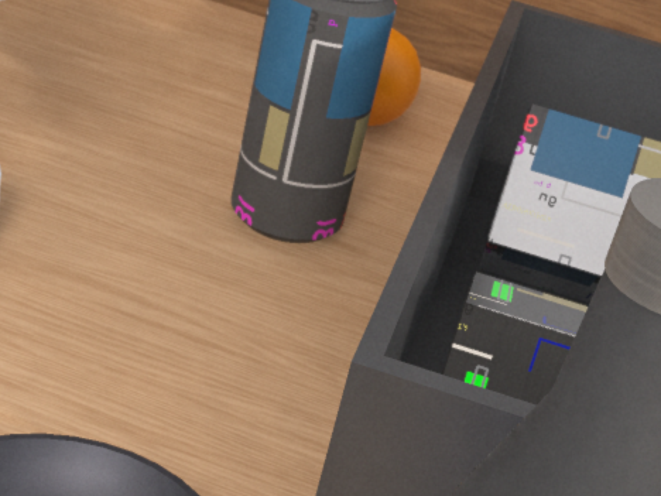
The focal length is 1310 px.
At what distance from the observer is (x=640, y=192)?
270mm

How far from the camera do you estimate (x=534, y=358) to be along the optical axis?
1.644 ft

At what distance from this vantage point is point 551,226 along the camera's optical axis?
0.63m

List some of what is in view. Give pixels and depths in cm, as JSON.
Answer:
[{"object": "jar", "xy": [314, 85], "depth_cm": 63.4}]

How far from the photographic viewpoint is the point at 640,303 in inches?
10.41

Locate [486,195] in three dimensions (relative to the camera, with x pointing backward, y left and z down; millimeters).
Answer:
(-766, -91, -31)

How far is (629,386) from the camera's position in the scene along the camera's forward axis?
272mm

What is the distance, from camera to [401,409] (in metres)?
0.40

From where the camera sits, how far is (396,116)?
0.82 meters

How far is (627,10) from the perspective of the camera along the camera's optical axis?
100.1 cm
